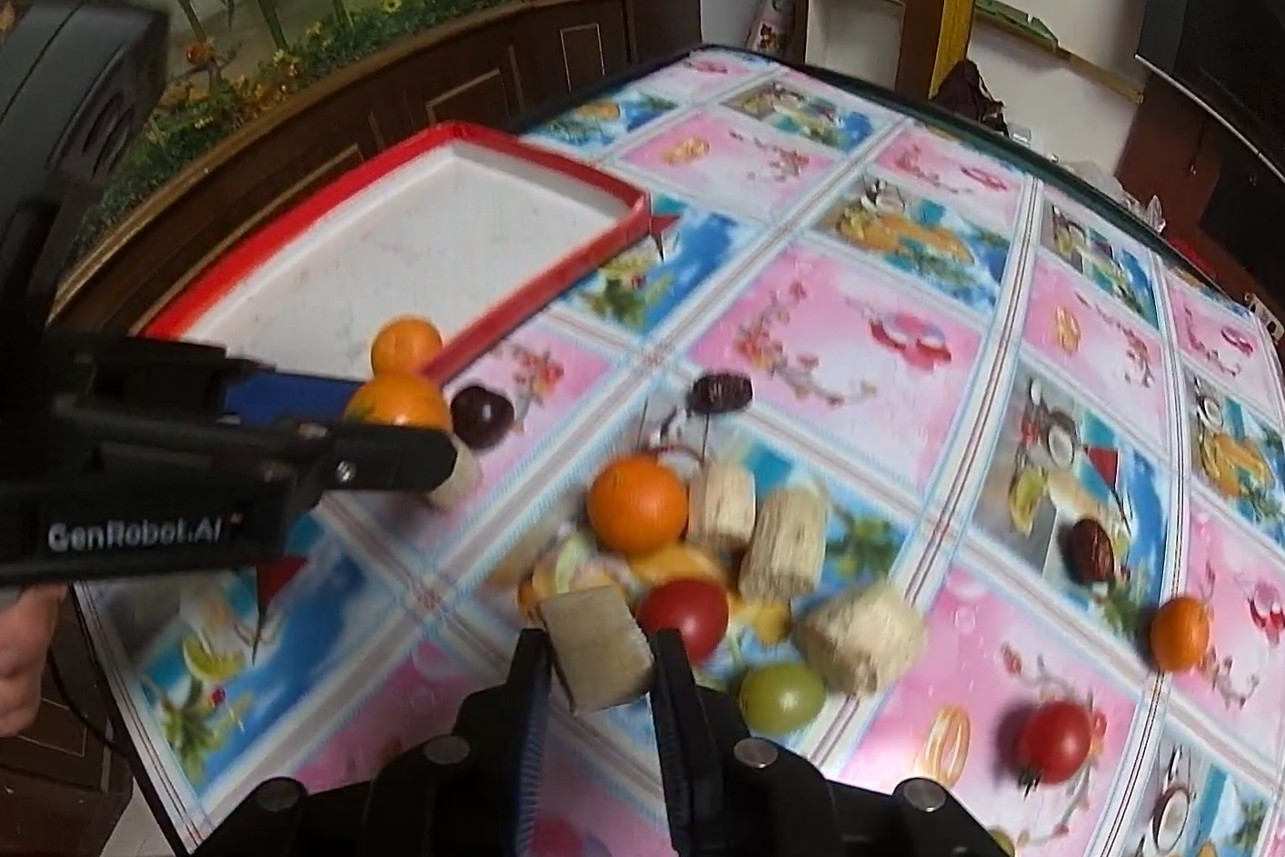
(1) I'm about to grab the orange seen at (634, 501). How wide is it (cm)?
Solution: Just about 3.4 centimeters.
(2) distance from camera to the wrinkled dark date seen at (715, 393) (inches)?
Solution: Roughly 8.7 inches.
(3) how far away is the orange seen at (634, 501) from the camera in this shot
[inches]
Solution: 7.2 inches, roughly.
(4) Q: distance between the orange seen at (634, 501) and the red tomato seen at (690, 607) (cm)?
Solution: Around 3.9 centimeters, point to point.
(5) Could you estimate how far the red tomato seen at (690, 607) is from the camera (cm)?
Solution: 16.7 centimeters or so.
